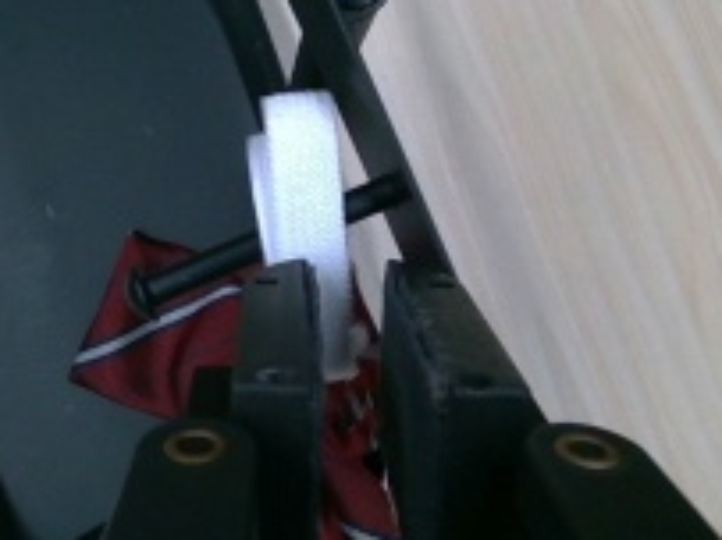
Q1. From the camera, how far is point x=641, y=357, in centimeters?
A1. Around 32.0 centimeters.

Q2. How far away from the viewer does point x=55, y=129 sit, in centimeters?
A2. Around 28.1 centimeters.

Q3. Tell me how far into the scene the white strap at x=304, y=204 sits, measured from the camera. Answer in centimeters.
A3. Around 10.2 centimeters.

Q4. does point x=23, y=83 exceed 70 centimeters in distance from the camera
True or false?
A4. False.

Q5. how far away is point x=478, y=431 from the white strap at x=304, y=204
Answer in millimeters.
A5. Around 41 millimeters.

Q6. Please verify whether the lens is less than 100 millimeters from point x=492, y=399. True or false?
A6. True.

